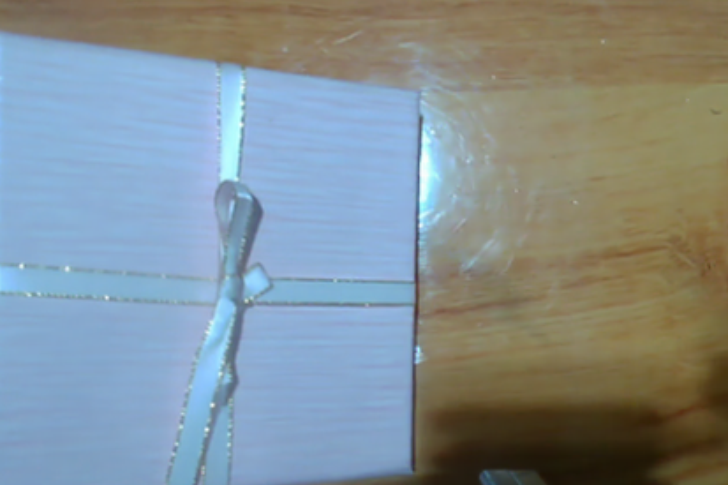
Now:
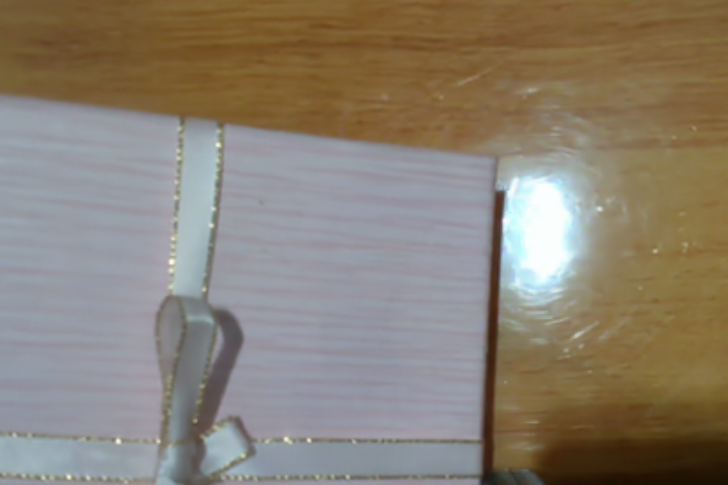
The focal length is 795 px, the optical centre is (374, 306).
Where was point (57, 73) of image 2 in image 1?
[28, 24]
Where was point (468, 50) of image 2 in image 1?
[343, 18]
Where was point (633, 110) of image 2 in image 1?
[455, 64]
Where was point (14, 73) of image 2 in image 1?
out of view
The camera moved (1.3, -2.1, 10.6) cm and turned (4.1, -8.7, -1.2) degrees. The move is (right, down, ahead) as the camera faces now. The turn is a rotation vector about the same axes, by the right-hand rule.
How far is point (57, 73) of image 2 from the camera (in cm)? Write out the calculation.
Same point in image 1: (28, 24)
Lens distortion: small
Corrected for the turn = (28, 24) rotated by (-4.1, 8.7, 1.2) degrees = (174, 94)
Disparity in x = 174 − 57 = 117 px
Pixels from centre = 174 − 374 = -200 px
Depth = (focal length × move right − pixels from centre × move ahead) ÷ disparity = (795 × 1.3 − (-200) × 10.6) ÷ 117 = (1033.5 − (-2120)) ÷ 117 = 3153.5 ÷ 117 = 27.0 cm
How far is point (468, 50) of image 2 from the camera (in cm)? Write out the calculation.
Same point in image 1: (343, 18)
Lens distortion: small
Corrected for the turn = (343, 18) rotated by (-4.1, 8.7, 1.2) degrees = (469, 80)
Disparity in y = 80 − 50 = 30 px
Pixels from centre = 80 − 306 = -226 px
Depth = (focal length × move down − pixels from centre × move ahead) ÷ disparity = (795 × (-2.1) − (-226) × 10.6) ÷ 30 = (-1669.5 − (-2395.6)) ÷ 30 = 726.1 ÷ 30 = 24.2 cm
